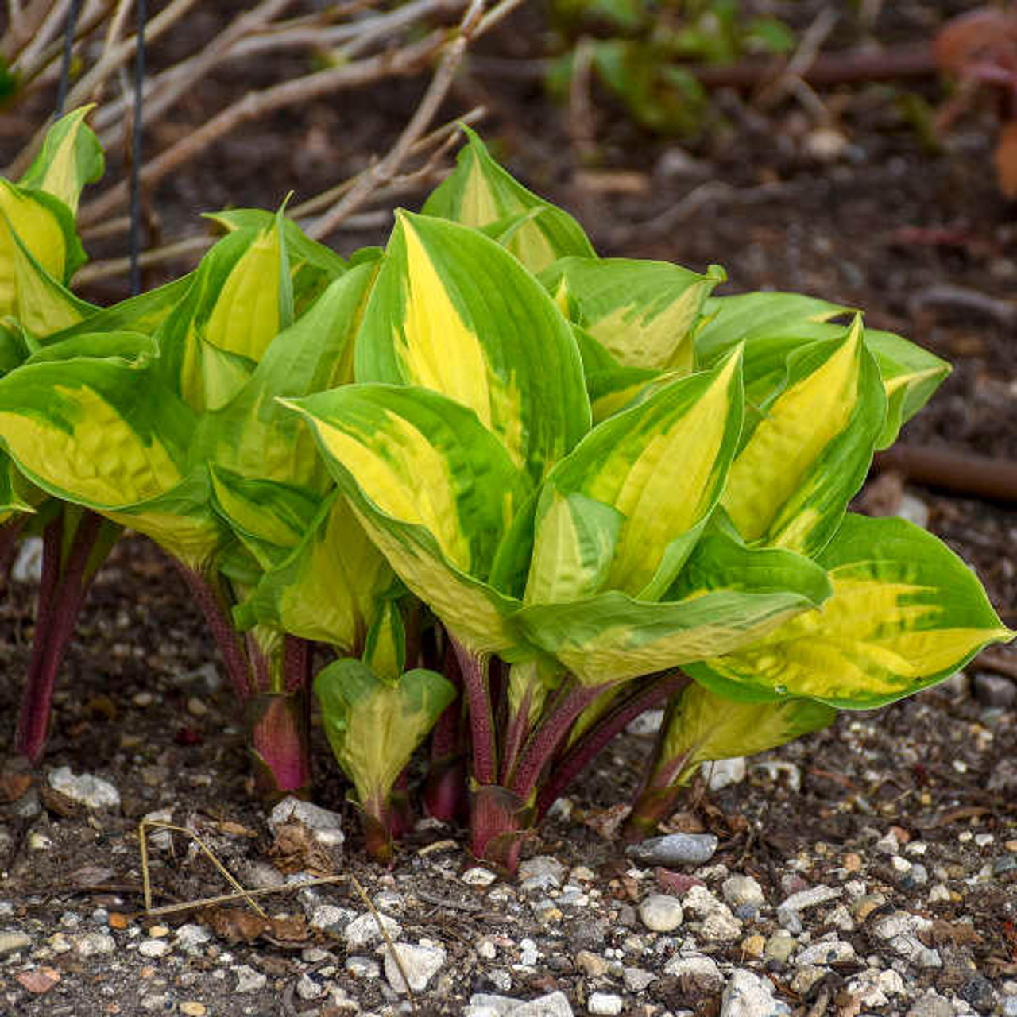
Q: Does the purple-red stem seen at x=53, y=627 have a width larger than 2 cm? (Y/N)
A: N
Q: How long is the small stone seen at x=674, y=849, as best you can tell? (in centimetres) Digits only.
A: 2.3
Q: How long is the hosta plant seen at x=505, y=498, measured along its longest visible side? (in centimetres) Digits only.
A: 23.5
